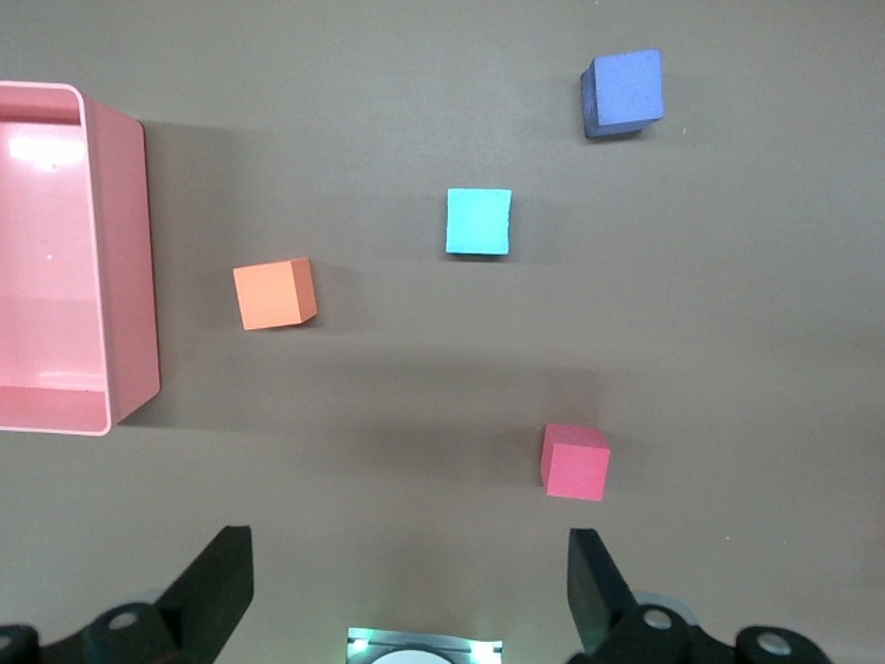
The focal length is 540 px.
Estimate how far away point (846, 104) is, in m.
0.524
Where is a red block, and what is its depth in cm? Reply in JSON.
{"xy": [575, 453], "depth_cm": 55.1}
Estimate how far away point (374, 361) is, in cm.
59.9
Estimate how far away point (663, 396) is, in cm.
59.2
